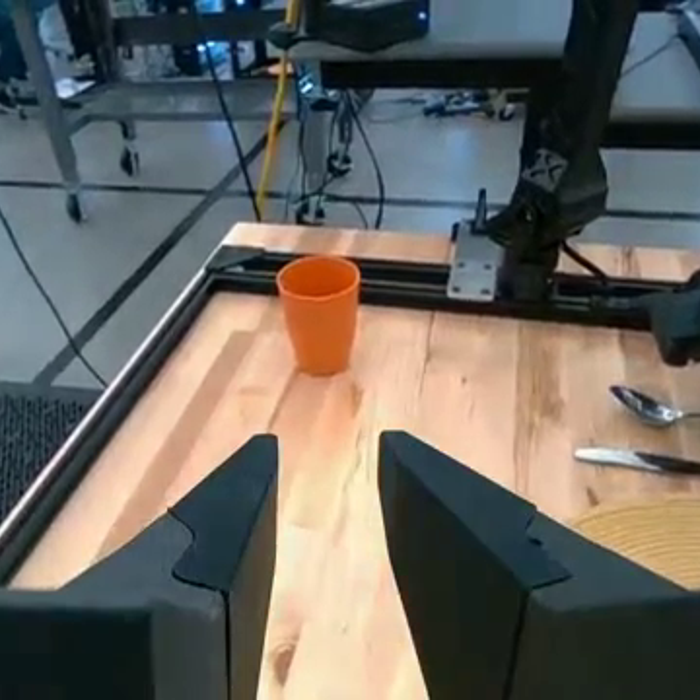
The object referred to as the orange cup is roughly 4.6 inches long.
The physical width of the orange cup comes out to 2.7 inches.
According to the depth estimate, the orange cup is 25.2 inches from the camera.
